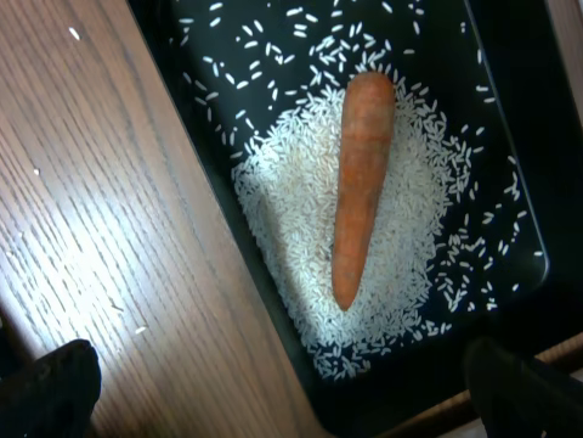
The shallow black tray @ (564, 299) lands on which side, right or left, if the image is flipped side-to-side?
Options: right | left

left

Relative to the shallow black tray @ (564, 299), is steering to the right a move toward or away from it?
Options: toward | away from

toward

